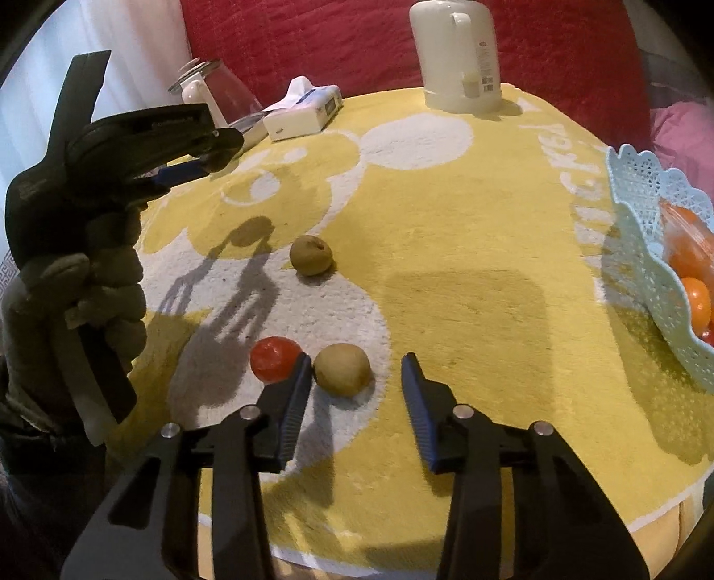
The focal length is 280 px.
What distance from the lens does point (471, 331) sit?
0.13 meters

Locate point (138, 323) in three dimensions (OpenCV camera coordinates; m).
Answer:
(-0.123, 0.018, 0.121)

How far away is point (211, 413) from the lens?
0.14 meters

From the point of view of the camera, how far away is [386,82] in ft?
2.19

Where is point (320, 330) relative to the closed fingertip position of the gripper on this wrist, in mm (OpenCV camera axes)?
(-20, -15, 26)

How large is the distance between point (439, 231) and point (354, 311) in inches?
3.20

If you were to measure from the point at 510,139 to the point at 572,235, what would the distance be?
157 mm

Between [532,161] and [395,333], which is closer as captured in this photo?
[395,333]

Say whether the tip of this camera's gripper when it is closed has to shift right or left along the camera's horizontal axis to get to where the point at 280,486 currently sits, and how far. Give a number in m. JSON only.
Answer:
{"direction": "left", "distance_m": 0.036}

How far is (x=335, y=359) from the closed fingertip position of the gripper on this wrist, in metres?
0.01

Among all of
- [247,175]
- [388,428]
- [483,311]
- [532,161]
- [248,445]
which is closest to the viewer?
[248,445]

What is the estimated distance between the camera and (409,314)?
0.15 metres

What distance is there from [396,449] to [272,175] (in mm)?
304

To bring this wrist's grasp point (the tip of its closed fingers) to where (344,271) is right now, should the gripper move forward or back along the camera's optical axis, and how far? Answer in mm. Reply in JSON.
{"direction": "forward", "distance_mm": 49}

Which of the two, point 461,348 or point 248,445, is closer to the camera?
point 248,445

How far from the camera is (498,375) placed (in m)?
0.11

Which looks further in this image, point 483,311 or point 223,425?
point 483,311

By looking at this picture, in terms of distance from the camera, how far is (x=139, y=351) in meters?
0.12

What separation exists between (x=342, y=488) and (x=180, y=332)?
168 mm

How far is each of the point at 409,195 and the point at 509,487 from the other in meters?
0.21

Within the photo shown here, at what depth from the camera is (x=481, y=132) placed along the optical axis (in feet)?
0.82

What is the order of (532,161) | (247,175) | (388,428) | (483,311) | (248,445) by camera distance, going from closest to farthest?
1. (248,445)
2. (388,428)
3. (483,311)
4. (532,161)
5. (247,175)

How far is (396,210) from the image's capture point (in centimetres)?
20.2

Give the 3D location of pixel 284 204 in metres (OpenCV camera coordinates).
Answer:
(-0.068, -0.085, 0.251)

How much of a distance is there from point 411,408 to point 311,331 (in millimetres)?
78

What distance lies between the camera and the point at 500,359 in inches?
4.61

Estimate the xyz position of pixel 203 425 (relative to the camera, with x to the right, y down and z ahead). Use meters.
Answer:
(-0.089, 0.079, 0.131)
